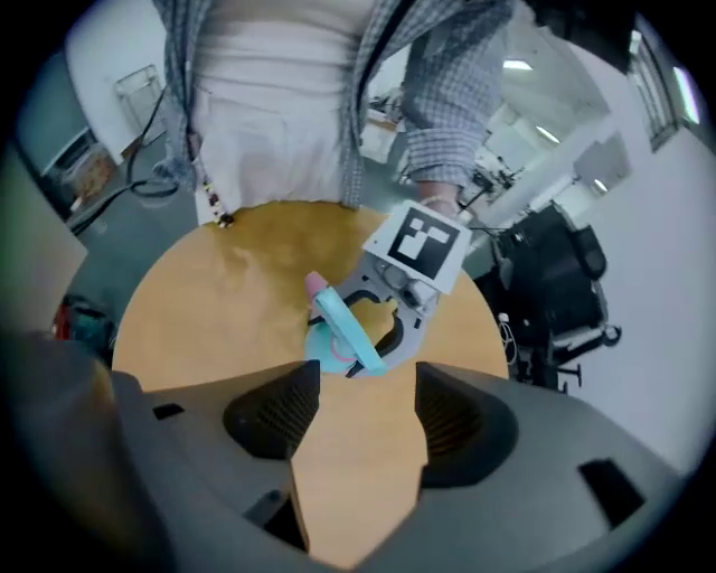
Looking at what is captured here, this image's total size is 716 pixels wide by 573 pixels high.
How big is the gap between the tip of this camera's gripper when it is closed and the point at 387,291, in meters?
0.10

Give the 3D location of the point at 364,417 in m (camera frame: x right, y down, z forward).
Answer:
(0.004, 0.253, 0.264)

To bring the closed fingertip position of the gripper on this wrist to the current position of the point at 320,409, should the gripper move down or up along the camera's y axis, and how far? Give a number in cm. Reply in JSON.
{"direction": "down", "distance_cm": 16.6}

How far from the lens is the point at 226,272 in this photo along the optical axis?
0.853ft

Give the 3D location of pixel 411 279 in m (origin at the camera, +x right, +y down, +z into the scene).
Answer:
(0.047, -0.003, 0.159)

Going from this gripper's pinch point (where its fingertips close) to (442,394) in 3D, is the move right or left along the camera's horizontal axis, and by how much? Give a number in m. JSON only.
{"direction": "right", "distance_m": 0.043}

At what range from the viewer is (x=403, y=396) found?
30.0 centimetres

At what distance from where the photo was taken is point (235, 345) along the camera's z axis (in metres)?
0.23

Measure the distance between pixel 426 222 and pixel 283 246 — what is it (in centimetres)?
27.3

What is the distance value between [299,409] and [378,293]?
0.459ft

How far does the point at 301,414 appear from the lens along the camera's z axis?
2.85 inches

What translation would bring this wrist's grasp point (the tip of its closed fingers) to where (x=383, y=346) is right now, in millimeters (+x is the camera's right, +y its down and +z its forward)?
(33, 25, 88)

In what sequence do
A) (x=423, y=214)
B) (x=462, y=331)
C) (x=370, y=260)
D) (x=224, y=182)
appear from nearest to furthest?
1. (x=423, y=214)
2. (x=370, y=260)
3. (x=224, y=182)
4. (x=462, y=331)

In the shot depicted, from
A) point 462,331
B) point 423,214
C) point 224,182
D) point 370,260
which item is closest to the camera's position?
point 423,214

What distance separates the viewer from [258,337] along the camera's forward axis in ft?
0.82

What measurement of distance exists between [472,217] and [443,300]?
105.91 inches

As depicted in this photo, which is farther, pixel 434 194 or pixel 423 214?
pixel 434 194

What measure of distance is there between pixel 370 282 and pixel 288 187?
27.9 cm

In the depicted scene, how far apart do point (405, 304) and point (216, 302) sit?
1.012 feet

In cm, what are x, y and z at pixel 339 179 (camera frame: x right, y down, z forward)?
(-4.6, -21.2, 31.6)

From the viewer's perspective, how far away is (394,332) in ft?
0.64

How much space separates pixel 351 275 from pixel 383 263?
4.2cm

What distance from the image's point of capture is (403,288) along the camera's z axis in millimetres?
168

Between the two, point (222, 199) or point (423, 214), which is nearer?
point (423, 214)

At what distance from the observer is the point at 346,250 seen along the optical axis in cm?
35.9

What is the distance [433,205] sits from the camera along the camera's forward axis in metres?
0.20

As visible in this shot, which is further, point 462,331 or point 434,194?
point 462,331
